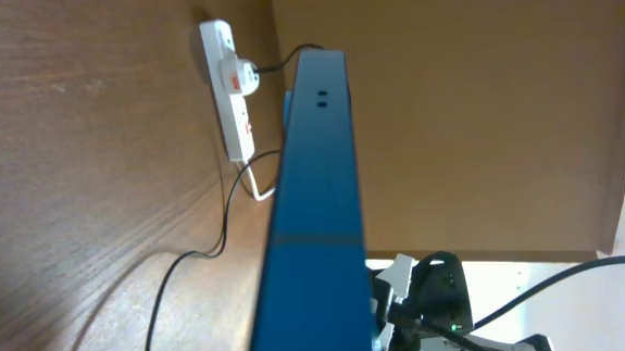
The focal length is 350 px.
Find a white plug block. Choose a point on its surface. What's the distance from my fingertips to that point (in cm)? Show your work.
Where the fingertips would meet: pixel (321, 321), depth ≈ 9.5 cm
White plug block: pixel (216, 32), depth ≈ 50.3 cm
Forward = object depth - fingertip depth = 50.3 - 9.5 = 40.8 cm
Right of the fingertips ≈ -15.4 cm
Down from the fingertips ≈ -27.0 cm
Total distance = √(forward² + right² + down²) = √(40.8² + (-15.4)² + (-27.0)²) = 51.3 cm
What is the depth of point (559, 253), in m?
0.915
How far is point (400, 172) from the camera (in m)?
0.917
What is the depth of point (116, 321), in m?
0.318
